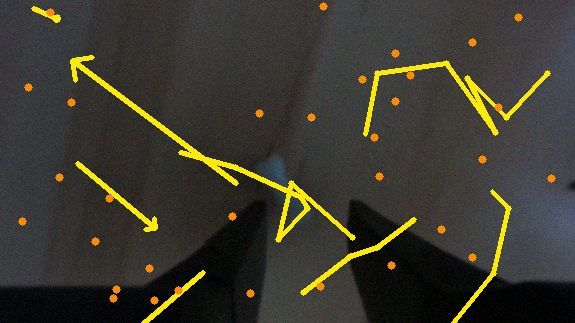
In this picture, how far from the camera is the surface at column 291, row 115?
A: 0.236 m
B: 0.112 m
B
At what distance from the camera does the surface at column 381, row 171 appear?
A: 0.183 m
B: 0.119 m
B
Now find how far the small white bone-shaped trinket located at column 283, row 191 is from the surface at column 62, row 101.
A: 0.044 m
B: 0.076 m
B
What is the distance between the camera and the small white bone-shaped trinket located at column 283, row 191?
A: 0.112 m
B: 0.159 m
A
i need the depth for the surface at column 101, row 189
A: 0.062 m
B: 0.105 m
B
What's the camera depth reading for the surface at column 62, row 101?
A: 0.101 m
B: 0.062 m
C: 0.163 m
A
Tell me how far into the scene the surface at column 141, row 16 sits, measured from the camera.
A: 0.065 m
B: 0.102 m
B
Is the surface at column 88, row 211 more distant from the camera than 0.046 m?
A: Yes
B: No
A
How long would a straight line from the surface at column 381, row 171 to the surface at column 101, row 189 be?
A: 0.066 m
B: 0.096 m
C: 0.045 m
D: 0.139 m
B
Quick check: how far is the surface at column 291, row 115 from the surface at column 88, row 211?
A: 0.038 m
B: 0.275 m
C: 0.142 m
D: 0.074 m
D
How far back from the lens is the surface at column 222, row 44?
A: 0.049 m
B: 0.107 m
B
